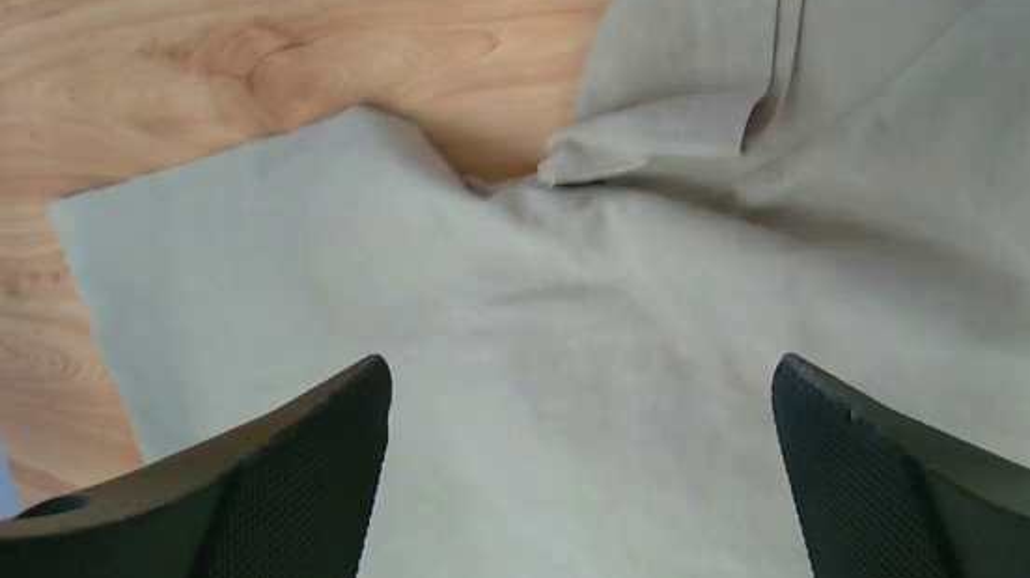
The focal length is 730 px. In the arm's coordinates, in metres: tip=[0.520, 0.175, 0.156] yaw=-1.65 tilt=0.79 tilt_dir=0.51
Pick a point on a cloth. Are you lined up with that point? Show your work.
Cloth: at (885, 125)
Going straight down, the gripper lands at: (752, 263)
Offset right in the picture ≈ 0.039 m
Offset up in the picture ≈ 0.047 m
Picture right, in the arm's axes = (cos(yaw), sin(yaw)) = (cos(-1.65), sin(-1.65)) = (-0.079, -0.997)
Picture up, in the arm's axes = (-sin(yaw), cos(yaw)) = (0.997, -0.079)
Move = offset right × picture right + offset up × picture up = 0.039 × (-0.079, -0.997) + 0.047 × (0.997, -0.079) = (0.044, -0.043) m
New position = tip + move = (0.520, 0.175) + (0.044, -0.043) = (0.564, 0.132) m
Distance to move = √(0.044² + (-0.043)²) = 0.062 m
Lined up (within 0.02 m)? 0.062 ≥ 0.02, so no
